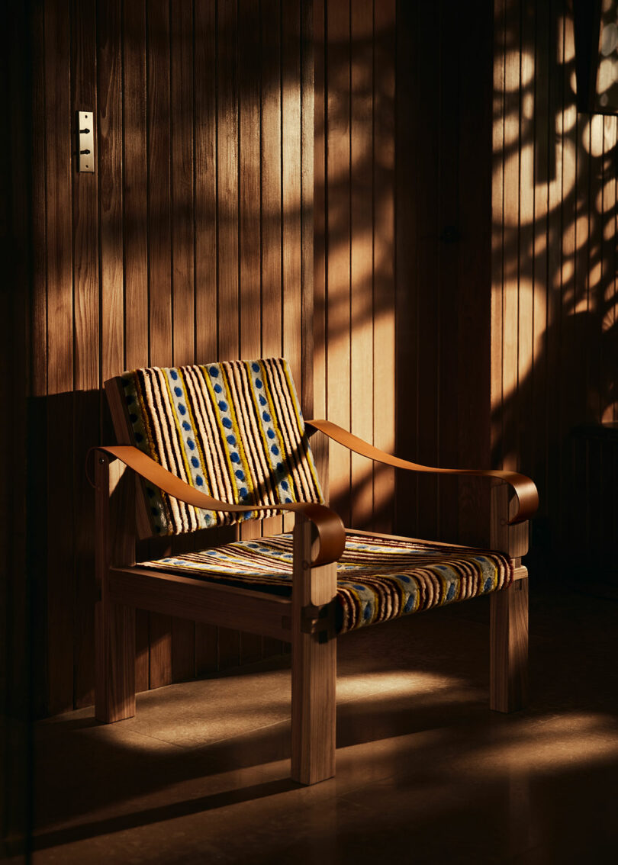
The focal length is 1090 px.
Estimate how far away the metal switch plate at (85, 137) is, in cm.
263.7
